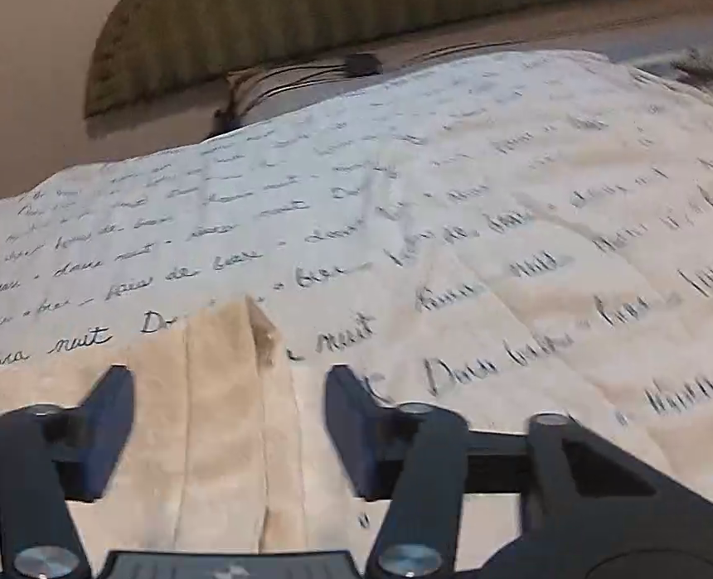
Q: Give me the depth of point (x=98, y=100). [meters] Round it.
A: 1.39
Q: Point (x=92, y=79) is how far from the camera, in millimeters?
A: 1362
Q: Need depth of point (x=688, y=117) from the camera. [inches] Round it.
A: 20
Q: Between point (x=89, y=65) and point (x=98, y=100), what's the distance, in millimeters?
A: 98
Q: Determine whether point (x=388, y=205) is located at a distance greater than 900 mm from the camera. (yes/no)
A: no
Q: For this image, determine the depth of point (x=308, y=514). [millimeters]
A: 219
